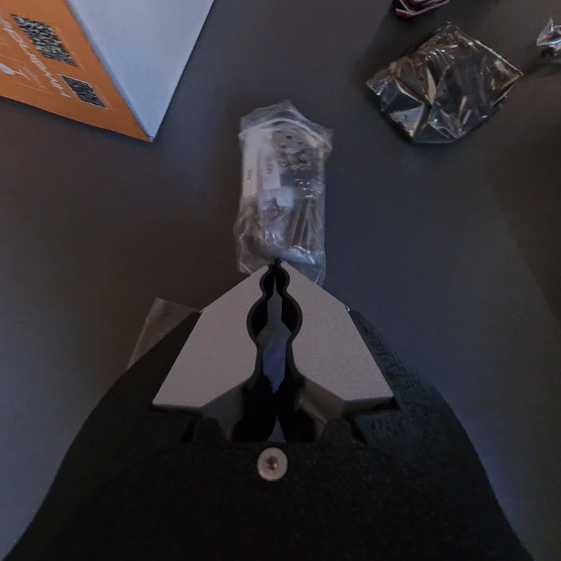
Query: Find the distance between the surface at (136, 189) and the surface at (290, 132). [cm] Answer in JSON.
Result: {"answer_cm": 10.5}
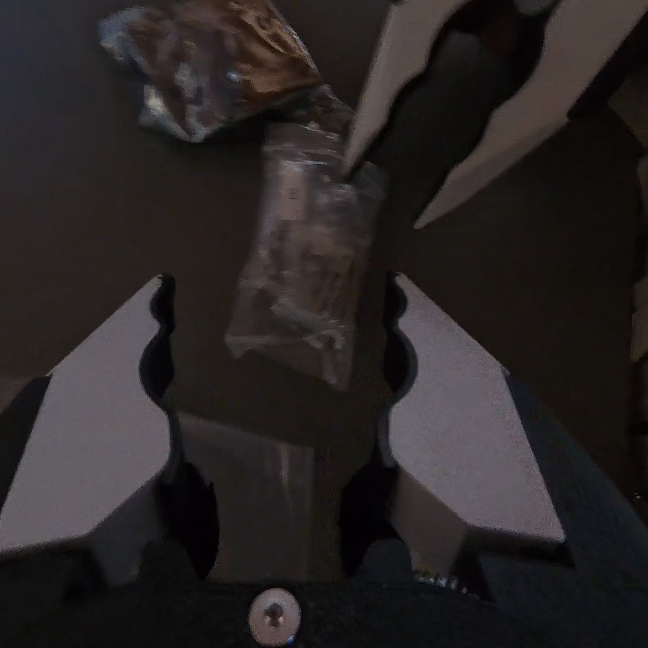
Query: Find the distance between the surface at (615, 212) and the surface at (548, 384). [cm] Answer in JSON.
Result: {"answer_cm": 11.4}
